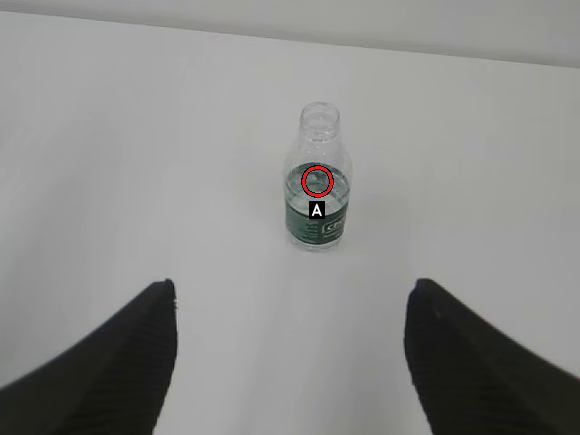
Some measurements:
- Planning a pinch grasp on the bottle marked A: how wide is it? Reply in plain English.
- Around 56 millimetres across.
